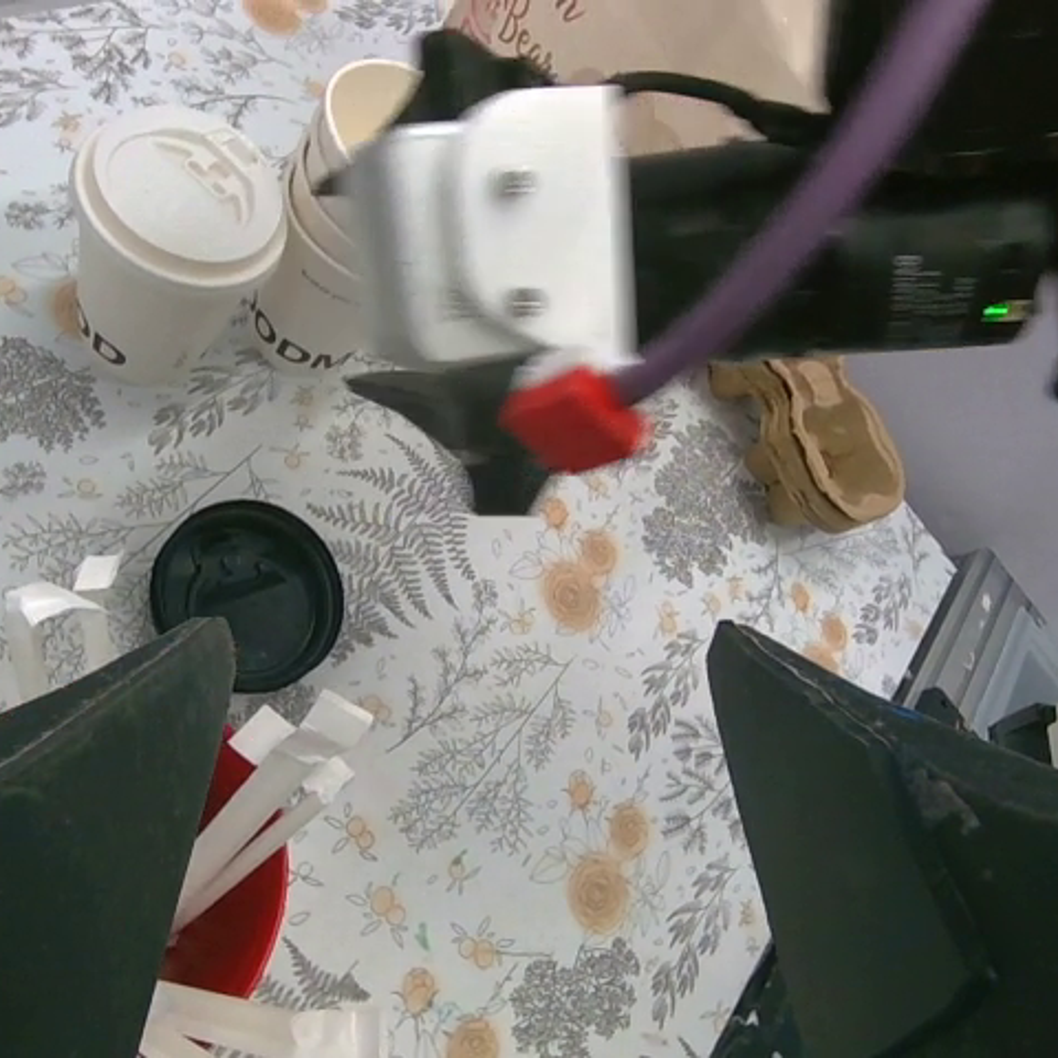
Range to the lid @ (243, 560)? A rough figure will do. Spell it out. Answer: Forty-two centimetres.
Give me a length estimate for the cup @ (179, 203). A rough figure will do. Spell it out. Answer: Twelve centimetres.
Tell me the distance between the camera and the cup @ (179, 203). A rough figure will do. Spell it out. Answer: Thirty-six centimetres.
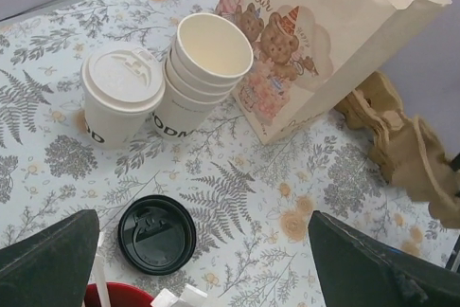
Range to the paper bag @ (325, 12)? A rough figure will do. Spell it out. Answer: Forty-one centimetres.
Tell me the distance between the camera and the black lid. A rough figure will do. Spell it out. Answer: Forty-three centimetres.
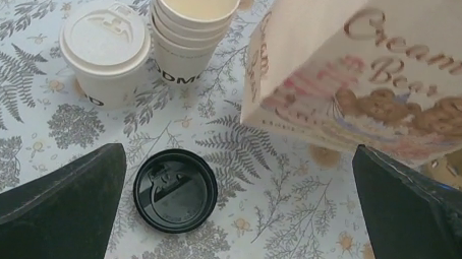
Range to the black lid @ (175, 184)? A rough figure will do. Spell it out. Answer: Forty-five centimetres.
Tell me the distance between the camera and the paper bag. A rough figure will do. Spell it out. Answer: Twenty-five centimetres.
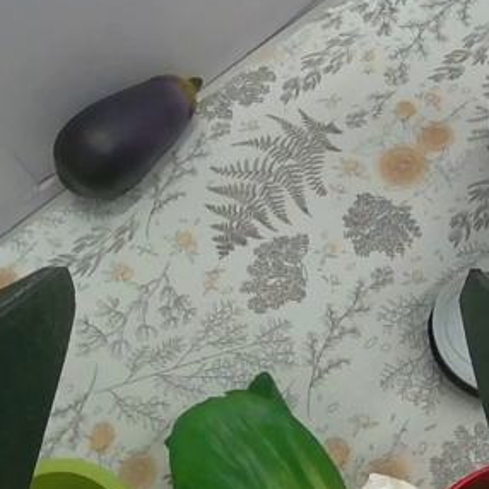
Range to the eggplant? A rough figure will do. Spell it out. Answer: Fifty-four centimetres.
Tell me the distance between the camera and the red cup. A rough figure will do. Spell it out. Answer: Thirty-two centimetres.
